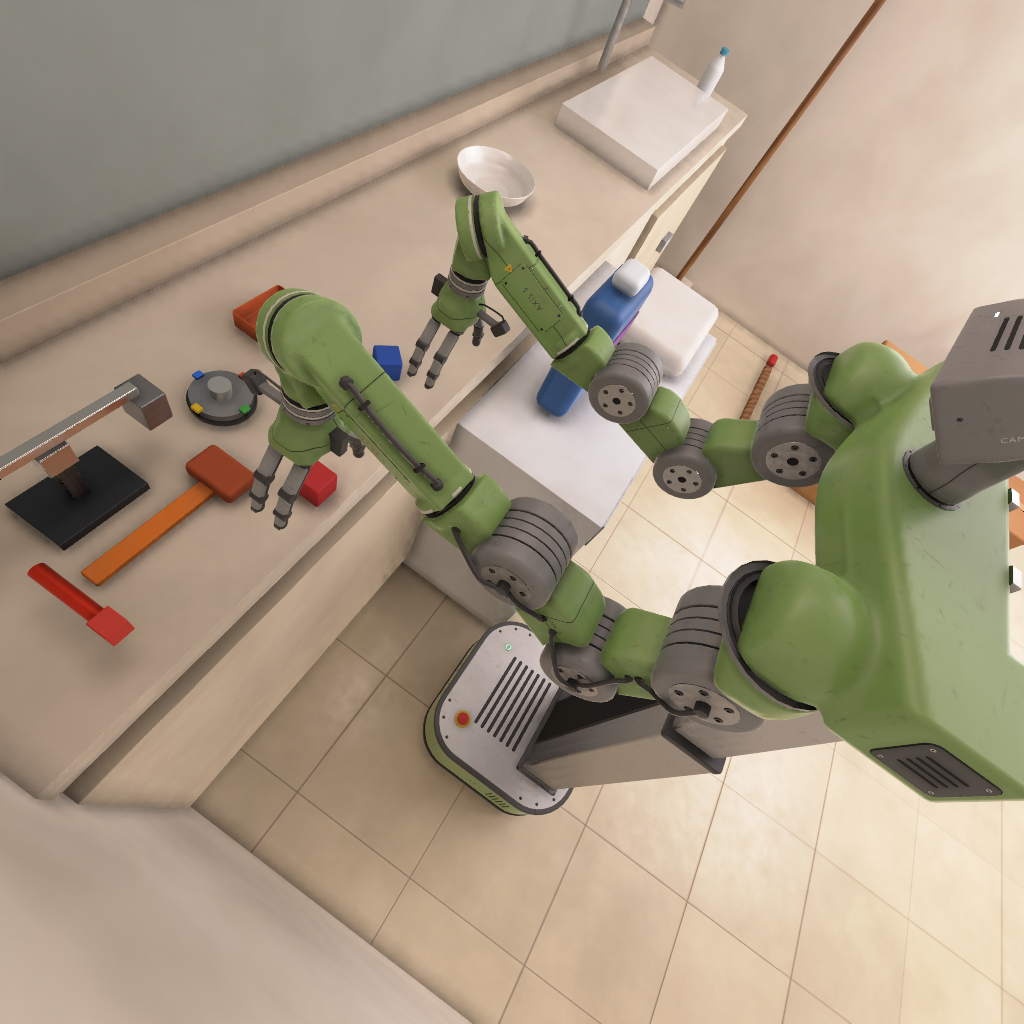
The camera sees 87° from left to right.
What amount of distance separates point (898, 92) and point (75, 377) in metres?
3.262

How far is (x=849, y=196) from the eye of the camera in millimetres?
2693

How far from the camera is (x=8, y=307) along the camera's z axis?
831 millimetres

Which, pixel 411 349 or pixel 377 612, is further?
pixel 377 612

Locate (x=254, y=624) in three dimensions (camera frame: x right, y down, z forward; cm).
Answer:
(-43.2, 18.9, 90.5)

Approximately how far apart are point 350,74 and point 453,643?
5.196 ft

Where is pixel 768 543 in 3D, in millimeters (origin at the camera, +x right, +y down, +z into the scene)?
(1224, 150, 2574)

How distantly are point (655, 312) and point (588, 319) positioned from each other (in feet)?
1.848

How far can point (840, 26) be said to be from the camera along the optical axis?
2.324 m

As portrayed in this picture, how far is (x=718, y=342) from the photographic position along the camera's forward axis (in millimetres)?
3229

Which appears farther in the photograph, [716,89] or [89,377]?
[716,89]

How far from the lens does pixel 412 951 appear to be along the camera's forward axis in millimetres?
1448

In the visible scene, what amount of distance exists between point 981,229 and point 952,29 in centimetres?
83.1

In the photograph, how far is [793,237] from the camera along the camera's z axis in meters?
2.932

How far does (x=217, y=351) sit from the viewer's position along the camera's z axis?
39.00 inches

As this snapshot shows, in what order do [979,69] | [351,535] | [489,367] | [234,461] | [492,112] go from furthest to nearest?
[979,69] → [492,112] → [489,367] → [351,535] → [234,461]

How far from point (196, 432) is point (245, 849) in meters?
1.167

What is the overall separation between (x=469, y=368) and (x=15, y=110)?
763 mm

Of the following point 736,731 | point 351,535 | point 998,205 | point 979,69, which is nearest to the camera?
point 736,731

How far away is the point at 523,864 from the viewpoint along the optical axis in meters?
1.625

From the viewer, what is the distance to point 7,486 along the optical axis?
0.777 meters

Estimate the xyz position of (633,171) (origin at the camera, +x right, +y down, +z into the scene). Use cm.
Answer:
(39.7, -111.4, 176.5)

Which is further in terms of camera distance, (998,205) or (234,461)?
(998,205)
